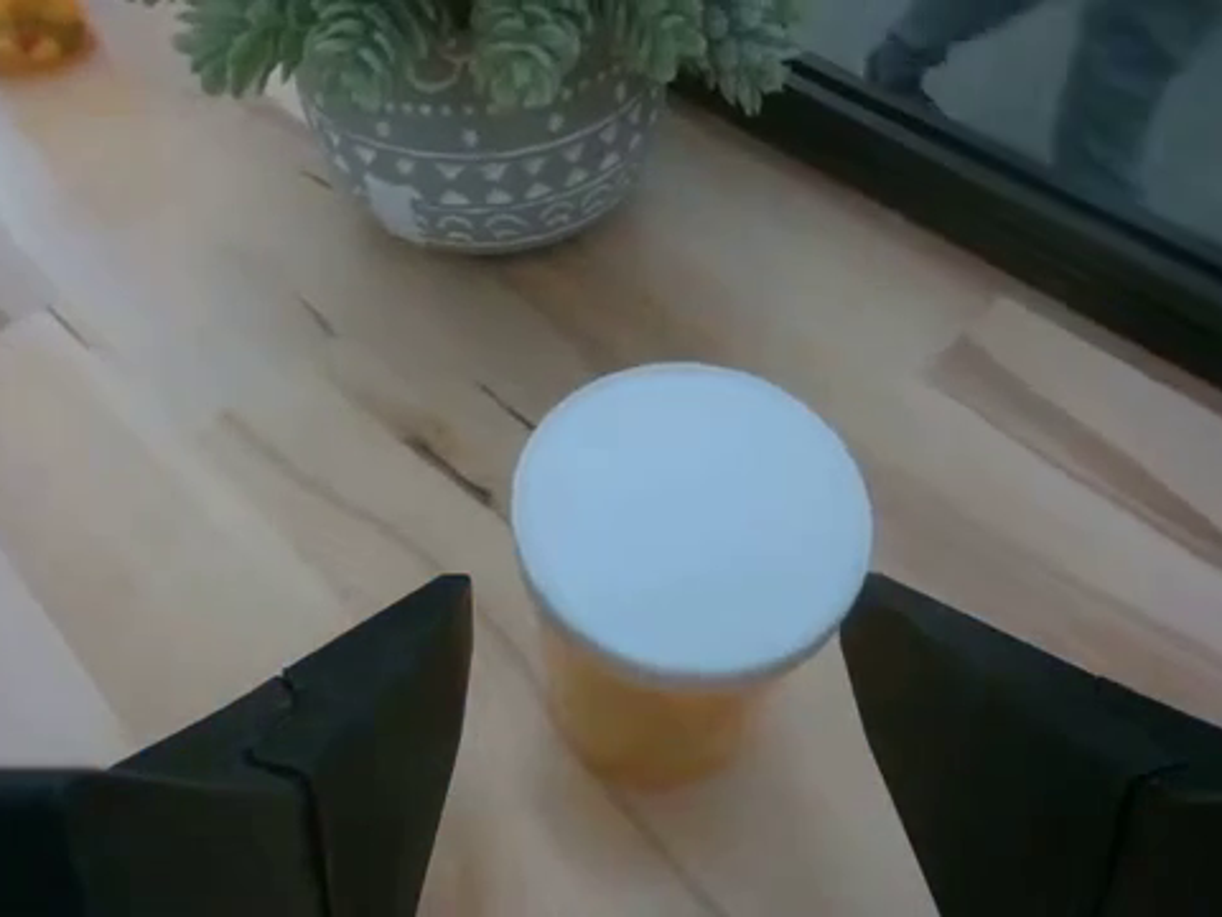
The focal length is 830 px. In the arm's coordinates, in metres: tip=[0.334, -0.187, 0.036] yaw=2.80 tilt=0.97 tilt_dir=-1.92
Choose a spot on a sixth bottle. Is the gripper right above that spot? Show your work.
Sixth bottle: pixel (693, 551)
Where the gripper would land: (663, 607)
Error right in the image ≈ 0.001 m
Error up in the image ≈ -0.001 m
Image right, in the arm's axes = (cos(yaw), sin(yaw)) = (cos(2.80), sin(2.80)) = (-0.942, 0.335)
Image up, in the arm's axes = (-sin(yaw), cos(yaw)) = (-0.335, -0.942)
Move = error right × image right + error up × image up = 0.001 × (-0.942, 0.335) + (-0.001) × (-0.335, -0.942) = (-0.001, 0.001) m
Goal = tip + move = (0.334, -0.187) + (-0.001, 0.001) = (0.333, -0.186) m
Distance to move = √((-0.001)² + 0.001²) = 0.001 m
Lined up (within 0.02 m)? 0.001 < 0.02, so yes
